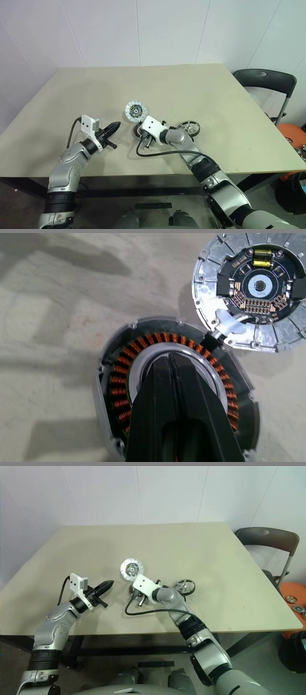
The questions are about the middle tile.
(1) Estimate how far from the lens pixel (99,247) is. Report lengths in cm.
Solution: 18.2
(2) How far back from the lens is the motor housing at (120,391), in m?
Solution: 0.098
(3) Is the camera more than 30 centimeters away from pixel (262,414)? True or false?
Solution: false
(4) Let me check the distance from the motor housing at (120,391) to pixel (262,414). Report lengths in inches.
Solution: 4.4
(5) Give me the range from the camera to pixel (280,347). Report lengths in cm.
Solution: 12.4
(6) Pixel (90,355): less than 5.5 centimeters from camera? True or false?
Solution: false
